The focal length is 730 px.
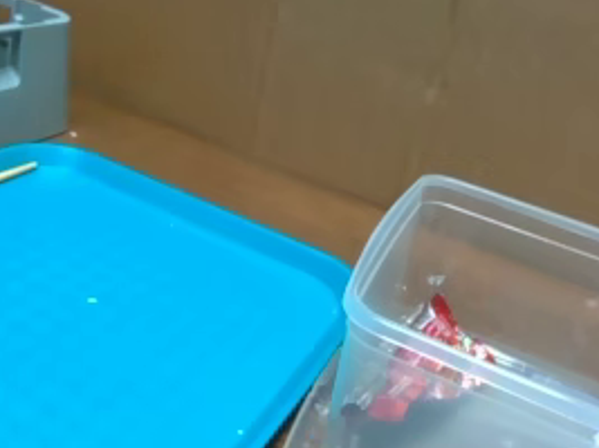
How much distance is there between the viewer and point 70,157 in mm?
569

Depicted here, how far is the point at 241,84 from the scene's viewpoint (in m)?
0.672

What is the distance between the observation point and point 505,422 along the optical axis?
0.940 ft

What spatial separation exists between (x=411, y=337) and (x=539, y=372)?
0.204m

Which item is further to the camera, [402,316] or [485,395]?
[402,316]

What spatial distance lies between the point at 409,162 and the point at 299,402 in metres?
0.308

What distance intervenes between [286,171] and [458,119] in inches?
6.65

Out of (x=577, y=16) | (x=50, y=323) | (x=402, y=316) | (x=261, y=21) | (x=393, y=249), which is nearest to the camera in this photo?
(x=393, y=249)

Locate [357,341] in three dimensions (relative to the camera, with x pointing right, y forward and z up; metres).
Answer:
(0.023, 0.299, -0.047)

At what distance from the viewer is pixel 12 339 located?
1.253 feet

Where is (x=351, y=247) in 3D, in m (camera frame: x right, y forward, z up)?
(0.040, 0.577, -0.018)

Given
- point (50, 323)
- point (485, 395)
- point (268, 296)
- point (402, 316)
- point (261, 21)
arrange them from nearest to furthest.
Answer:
point (485, 395), point (50, 323), point (402, 316), point (268, 296), point (261, 21)

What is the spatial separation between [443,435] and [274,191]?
0.364m

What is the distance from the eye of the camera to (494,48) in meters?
0.572

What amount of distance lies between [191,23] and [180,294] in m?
0.317

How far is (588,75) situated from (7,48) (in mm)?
447

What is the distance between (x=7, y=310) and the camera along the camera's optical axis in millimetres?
403

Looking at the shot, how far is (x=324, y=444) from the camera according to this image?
338 millimetres

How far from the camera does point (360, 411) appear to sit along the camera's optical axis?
1.038ft

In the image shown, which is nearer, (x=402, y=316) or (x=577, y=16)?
(x=402, y=316)

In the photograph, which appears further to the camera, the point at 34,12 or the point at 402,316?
the point at 34,12

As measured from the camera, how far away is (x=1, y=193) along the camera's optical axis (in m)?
0.514

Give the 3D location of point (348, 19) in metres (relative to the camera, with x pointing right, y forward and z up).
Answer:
(0.041, 0.609, 0.173)
